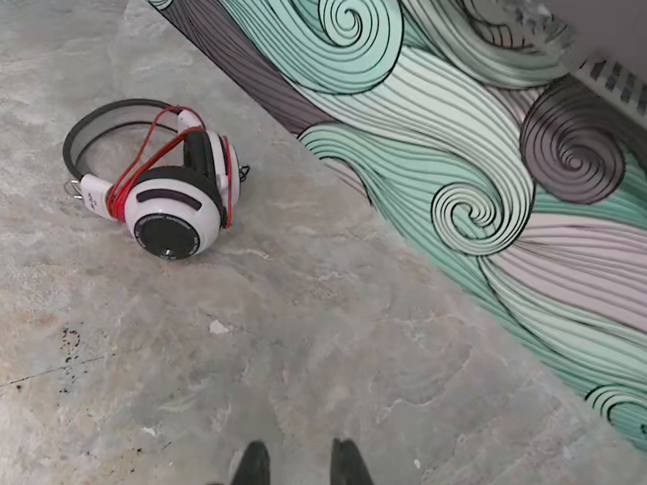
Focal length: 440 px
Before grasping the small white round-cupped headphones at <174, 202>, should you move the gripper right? No
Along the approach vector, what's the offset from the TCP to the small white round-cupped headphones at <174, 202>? That'd be 33.0cm.
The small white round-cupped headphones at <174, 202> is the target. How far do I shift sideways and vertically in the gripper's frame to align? It's 11.7cm to the left and 10.0cm down in the gripper's frame.
